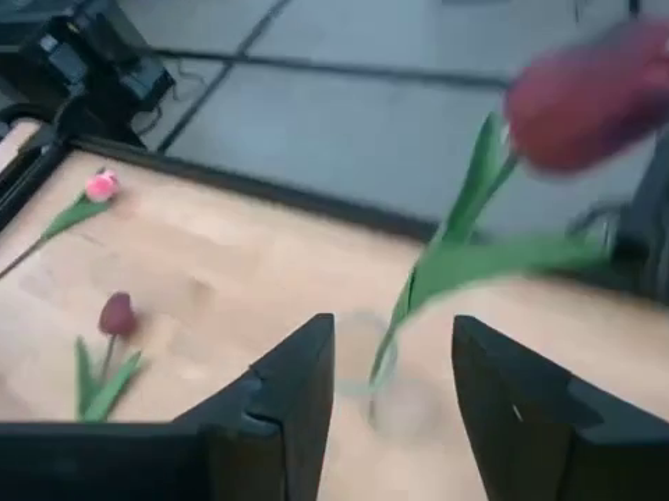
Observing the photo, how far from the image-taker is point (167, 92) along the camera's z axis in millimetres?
2284

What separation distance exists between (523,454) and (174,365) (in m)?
0.431

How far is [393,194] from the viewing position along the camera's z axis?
1538 millimetres

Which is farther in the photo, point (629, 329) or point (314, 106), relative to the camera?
point (314, 106)

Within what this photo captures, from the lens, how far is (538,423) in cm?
6.4

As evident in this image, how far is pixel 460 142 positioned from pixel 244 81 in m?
1.118

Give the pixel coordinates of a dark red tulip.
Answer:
[602, 92]

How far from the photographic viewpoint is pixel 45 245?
60.9 cm

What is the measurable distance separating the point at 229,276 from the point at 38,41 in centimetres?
192.1

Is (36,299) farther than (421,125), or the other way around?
(421,125)

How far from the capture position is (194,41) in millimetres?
2450

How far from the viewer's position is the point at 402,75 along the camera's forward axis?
6.001 ft

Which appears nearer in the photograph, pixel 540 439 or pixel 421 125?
pixel 540 439

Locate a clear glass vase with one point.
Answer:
[374,386]

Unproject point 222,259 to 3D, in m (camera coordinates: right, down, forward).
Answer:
(-0.122, 0.010, 0.498)

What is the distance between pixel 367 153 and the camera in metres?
1.665

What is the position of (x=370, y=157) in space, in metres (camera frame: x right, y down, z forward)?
(0.132, -0.341, 1.653)

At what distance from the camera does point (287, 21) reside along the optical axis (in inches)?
90.44

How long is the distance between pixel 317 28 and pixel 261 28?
1.139ft
